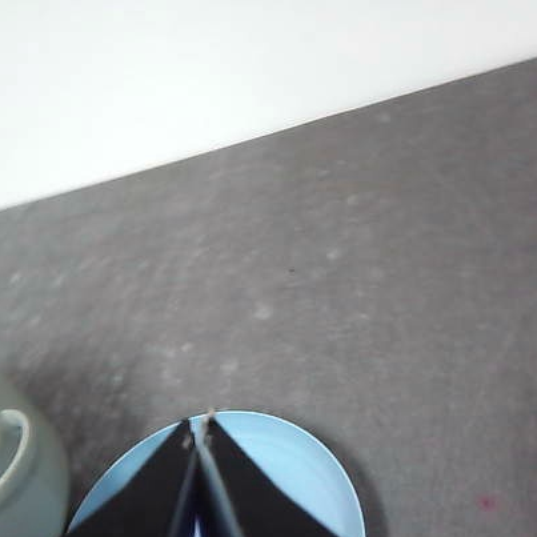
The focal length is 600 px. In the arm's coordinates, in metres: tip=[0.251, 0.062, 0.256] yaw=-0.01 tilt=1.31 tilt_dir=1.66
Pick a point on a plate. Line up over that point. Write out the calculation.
Plate: pixel (296, 481)
Going straight down, the gripper lands: below the image
Offset right in the image ≈ -0.012 m
Offset up in the image ≈ 0.156 m
Image right, in the arm's axes = (cos(yaw), sin(yaw)) = (cos(-0.01), sin(-0.01)) = (1.000, -0.010)
Image up, in the arm's axes = (-sin(yaw), cos(yaw)) = (0.010, 1.000)
Move = offset right × image right + offset up × image up = -0.012 × (1.000, -0.010) + 0.156 × (0.010, 1.000) = (-0.010, 0.156) m
New position = tip + move = (0.251, 0.062) + (-0.010, 0.156) = (0.241, 0.218) m
Distance to move = √((-0.010)² + 0.156²) = 0.156 m
Already lined up (within 0.02 m)? 0.156 ≥ 0.02, so no
